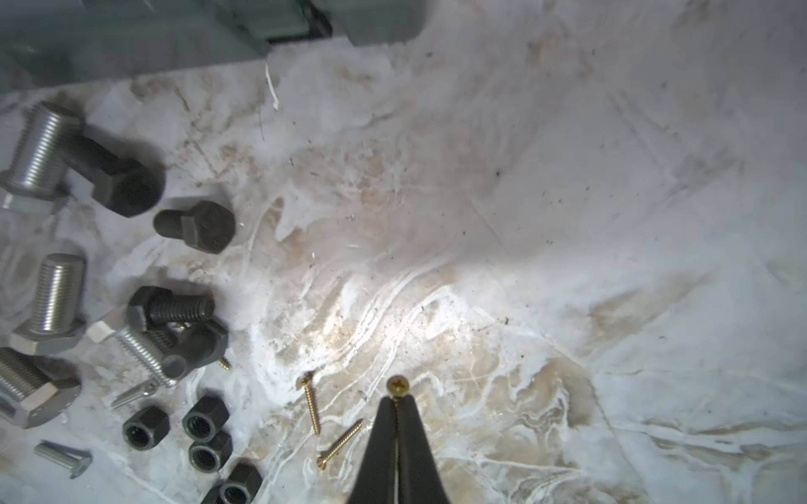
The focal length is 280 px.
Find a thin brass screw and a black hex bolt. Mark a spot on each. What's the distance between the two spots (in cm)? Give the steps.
Thin brass screw: pixel (349, 434), depth ≈ 17.0 cm
Black hex bolt: pixel (203, 226), depth ≈ 13.1 cm
Difference in the image plane ≈ 12.9 cm
Depth difference = 17.0 − 13.1 = 3.9 cm
Straight-line distance = √(difference in the image plane² + depth difference²) = √(12.9² + 3.9²) = 13.5 cm
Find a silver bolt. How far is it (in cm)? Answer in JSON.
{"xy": [71, 464], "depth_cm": 19.0}
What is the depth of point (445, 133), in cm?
13.0
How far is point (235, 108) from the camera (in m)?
0.136
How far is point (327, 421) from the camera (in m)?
0.173
